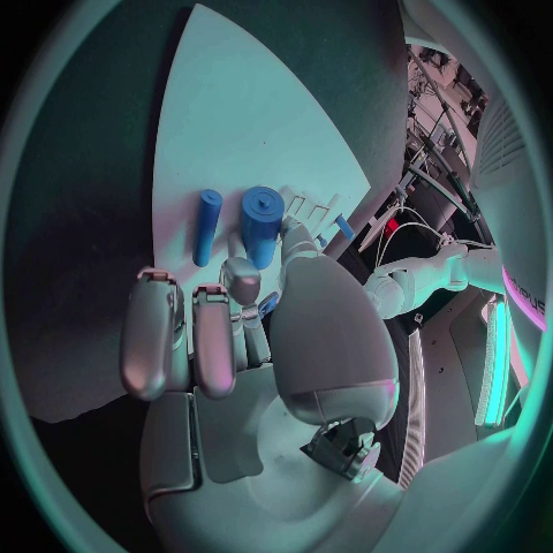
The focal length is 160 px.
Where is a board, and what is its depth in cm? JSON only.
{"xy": [230, 105], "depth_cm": 6.2}
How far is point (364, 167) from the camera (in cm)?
21.2
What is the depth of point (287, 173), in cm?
12.5
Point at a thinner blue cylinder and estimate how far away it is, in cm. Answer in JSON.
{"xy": [206, 225], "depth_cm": 9.5}
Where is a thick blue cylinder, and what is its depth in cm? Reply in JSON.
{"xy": [264, 222], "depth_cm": 11.1}
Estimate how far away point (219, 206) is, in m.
0.091
